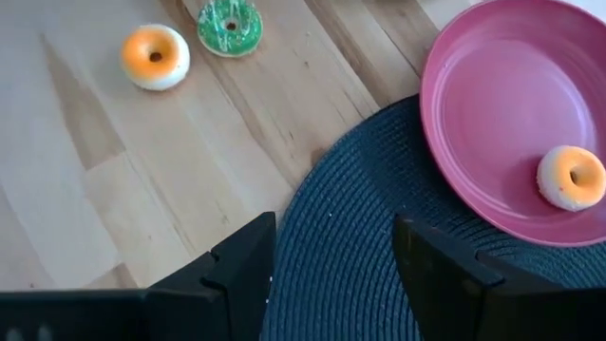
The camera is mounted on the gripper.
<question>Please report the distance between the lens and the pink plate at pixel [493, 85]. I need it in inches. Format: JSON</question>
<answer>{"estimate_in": 10.1}</answer>
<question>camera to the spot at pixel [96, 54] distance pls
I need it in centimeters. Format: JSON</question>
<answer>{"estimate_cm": 23.8}</answer>
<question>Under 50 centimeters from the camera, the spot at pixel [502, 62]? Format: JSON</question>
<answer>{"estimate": true}</answer>
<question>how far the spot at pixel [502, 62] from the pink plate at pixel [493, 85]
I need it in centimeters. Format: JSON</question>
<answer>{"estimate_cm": 2.4}</answer>
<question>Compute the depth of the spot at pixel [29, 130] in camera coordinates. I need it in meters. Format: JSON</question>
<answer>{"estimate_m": 0.222}</answer>
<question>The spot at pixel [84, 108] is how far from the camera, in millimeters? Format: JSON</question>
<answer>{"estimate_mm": 229}</answer>
